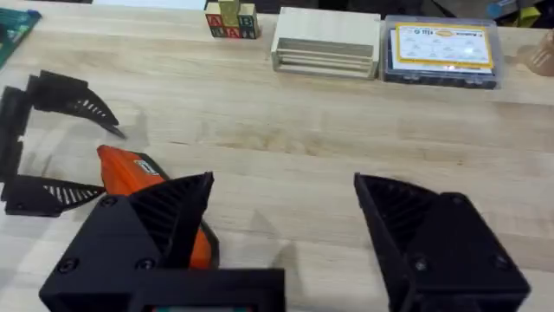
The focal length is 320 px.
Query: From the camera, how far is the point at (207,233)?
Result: 46.8cm
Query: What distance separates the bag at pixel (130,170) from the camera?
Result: 42.3cm
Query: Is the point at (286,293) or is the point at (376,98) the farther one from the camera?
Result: The point at (376,98)
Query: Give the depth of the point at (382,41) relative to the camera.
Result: 60.7cm
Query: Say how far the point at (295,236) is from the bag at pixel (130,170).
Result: 24.6cm
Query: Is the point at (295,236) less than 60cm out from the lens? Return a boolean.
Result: True
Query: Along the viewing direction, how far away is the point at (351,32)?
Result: 55.8cm
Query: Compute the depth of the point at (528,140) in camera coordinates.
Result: 50.8cm
